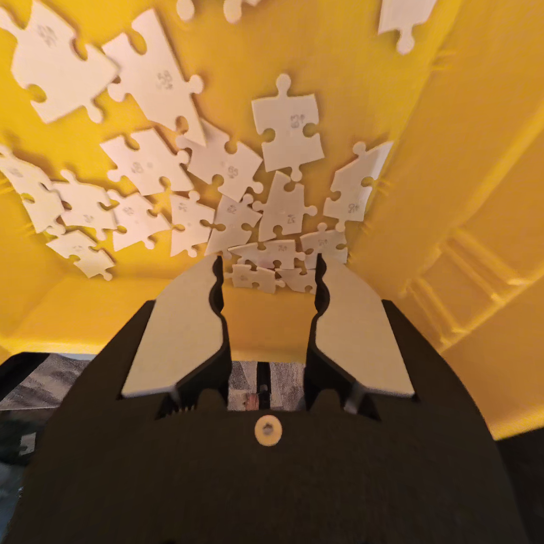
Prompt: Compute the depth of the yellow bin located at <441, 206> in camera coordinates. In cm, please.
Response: 8.3 cm.

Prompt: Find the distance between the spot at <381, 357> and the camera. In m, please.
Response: Close to 0.068 m.

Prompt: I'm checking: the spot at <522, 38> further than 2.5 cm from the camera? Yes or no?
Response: yes

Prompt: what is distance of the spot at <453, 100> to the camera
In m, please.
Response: The spot at <453, 100> sits about 0.079 m away.

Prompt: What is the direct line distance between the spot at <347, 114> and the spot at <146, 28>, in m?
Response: I get 0.077 m.

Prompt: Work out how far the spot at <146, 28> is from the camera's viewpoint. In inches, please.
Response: 3.0 in, roughly.

